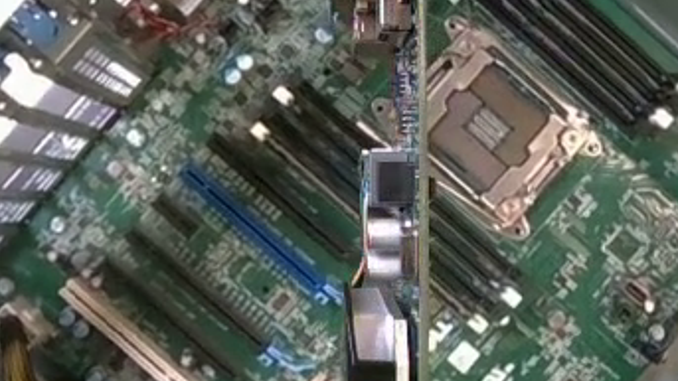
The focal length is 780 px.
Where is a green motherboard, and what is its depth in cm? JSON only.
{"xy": [212, 214], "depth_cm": 39.1}
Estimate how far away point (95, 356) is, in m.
0.39
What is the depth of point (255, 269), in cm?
39.3
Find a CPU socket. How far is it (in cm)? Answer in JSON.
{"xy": [507, 135], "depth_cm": 39.0}
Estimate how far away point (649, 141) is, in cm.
39.4
